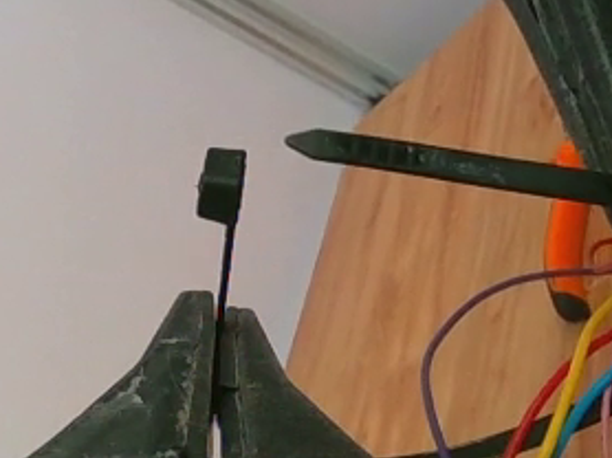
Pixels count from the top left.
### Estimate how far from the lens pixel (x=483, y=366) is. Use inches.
The camera is 17.0 inches from pixel (x=483, y=366).

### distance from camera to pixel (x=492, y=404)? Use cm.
Looks like 41.3 centimeters.

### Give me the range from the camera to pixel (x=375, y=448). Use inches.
It's 19.3 inches away.

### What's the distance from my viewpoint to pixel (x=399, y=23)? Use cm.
About 79.8 centimeters.

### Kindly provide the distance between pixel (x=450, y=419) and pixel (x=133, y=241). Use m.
Straight line: 0.335 meters.

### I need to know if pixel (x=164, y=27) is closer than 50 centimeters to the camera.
nope

